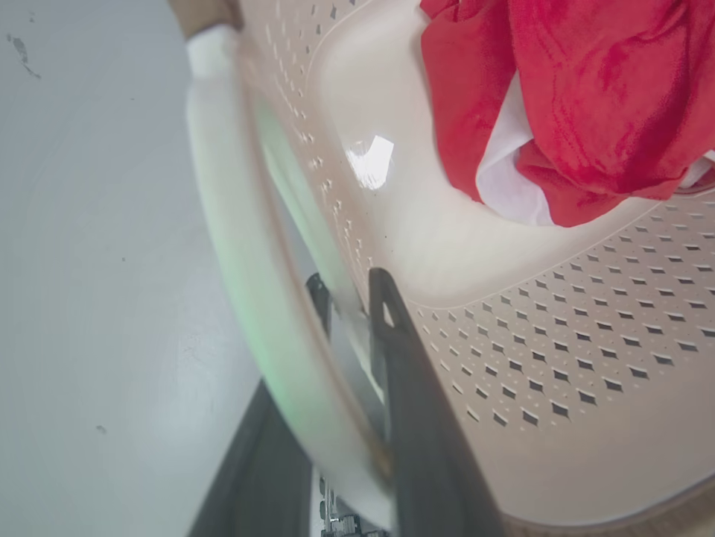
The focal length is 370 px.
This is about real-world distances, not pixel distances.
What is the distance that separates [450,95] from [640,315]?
0.17 metres

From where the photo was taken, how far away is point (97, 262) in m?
0.25

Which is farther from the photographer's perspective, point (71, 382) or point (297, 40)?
point (71, 382)

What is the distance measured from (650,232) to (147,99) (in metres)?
0.34

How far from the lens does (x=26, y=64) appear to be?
0.698 ft

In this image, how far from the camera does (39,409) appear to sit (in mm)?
272

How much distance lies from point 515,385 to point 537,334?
4.4 cm

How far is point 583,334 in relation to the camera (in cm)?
21.6

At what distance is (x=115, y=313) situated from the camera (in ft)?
0.85

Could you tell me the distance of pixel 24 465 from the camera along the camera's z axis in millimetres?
284

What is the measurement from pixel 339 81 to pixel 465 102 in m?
0.08

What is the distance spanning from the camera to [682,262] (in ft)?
0.72

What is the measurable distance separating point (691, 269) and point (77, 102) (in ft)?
1.28

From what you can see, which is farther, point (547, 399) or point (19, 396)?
point (19, 396)

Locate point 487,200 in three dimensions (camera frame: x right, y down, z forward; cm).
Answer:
(8.6, -4.5, 23.9)

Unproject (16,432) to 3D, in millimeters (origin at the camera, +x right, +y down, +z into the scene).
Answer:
(-264, 128, 276)

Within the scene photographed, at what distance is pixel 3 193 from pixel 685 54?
39.2 centimetres

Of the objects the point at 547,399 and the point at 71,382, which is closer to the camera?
the point at 547,399

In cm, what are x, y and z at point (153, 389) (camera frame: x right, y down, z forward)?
(-15.2, 9.0, 27.3)

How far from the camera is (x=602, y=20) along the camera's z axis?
152 mm

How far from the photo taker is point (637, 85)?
16.5cm
